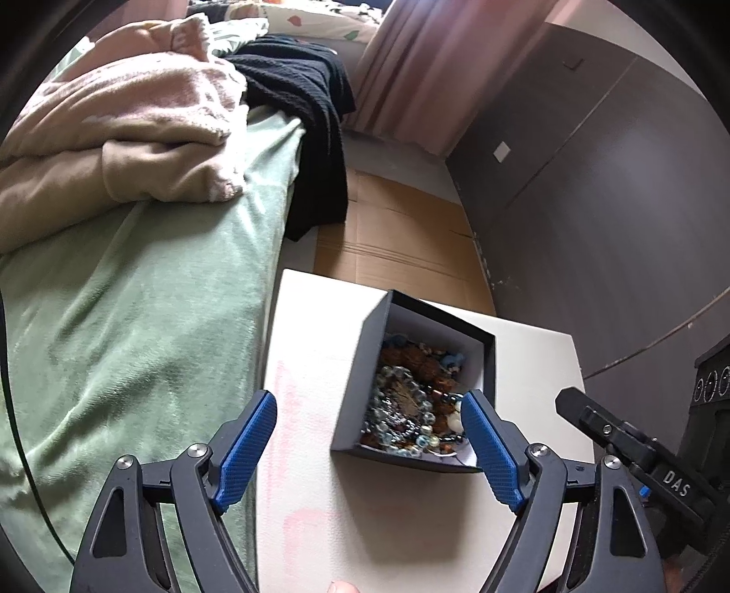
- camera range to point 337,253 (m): 0.858
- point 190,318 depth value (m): 0.190
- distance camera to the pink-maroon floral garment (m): No pink-maroon floral garment in view.
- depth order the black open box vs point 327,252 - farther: point 327,252
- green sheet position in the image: 137,319
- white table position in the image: 319,501
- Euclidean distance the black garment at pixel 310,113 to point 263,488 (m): 0.553
